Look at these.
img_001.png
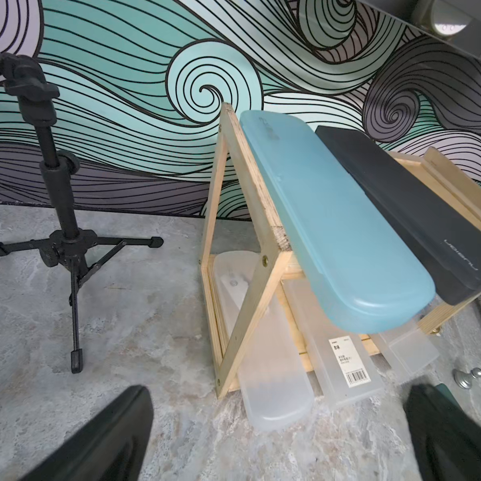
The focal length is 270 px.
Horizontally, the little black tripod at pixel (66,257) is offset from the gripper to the left.
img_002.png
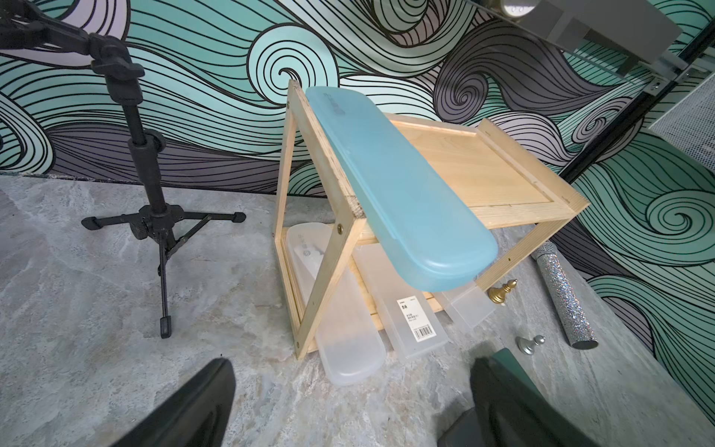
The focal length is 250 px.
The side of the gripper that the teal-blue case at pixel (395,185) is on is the right.
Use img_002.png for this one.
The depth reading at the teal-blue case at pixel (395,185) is 184 millimetres.
